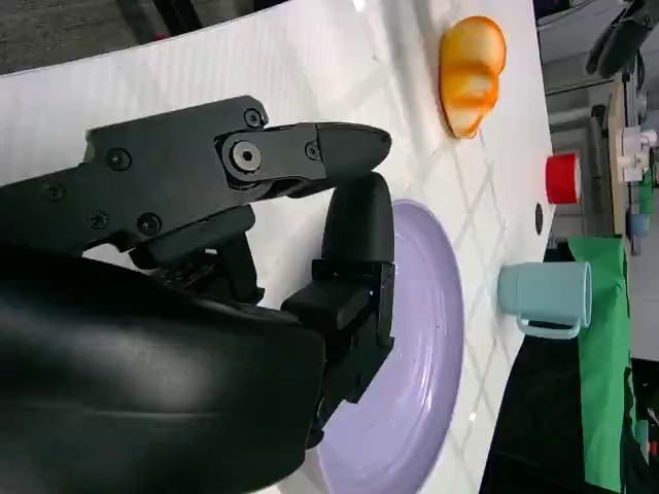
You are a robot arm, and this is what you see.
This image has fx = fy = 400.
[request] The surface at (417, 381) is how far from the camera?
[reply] 32.9 cm
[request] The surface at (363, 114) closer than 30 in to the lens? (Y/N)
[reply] Y
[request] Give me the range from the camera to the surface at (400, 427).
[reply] 30.1 cm
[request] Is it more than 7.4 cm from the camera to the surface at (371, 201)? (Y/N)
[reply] Y
